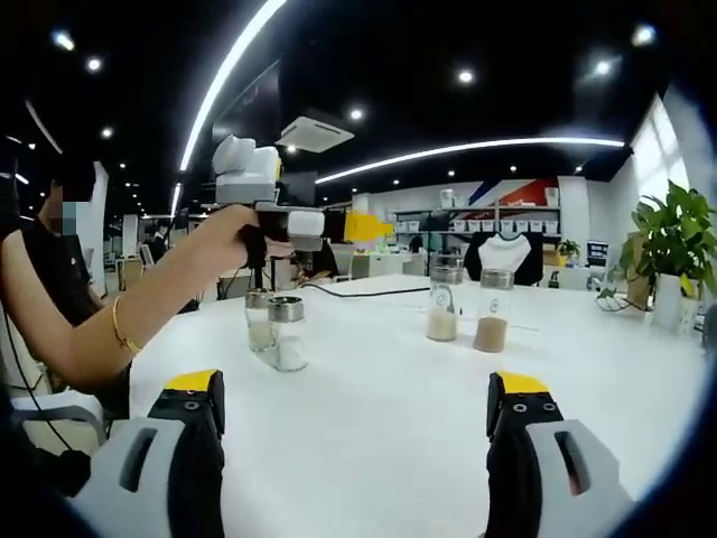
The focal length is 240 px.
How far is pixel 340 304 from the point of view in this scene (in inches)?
25.13

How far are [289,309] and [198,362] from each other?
16.6 cm

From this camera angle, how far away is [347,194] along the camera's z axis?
590.3 cm

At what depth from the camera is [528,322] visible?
0.417m

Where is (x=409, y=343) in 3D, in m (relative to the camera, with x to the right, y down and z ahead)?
(0.088, 0.121, 0.368)

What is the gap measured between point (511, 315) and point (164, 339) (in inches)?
29.25

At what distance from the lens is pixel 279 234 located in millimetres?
230

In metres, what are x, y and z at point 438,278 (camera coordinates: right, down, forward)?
(0.132, 0.014, 0.363)

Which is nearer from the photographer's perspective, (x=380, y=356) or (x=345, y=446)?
(x=345, y=446)

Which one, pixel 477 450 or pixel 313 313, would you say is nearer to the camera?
pixel 477 450

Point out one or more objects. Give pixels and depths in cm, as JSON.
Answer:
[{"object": "pale-filled bottle", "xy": [444, 298], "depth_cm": 35.8}, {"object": "tan-filled bottle", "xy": [493, 309], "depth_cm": 30.6}]

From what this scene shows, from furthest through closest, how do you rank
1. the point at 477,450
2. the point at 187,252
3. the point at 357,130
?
the point at 357,130 → the point at 187,252 → the point at 477,450

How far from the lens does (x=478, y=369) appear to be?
26.4cm

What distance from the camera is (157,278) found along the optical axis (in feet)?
0.556

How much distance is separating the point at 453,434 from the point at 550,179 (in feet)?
18.447

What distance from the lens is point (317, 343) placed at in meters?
0.370

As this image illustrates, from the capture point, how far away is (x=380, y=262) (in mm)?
3735

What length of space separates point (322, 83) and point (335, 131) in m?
0.830
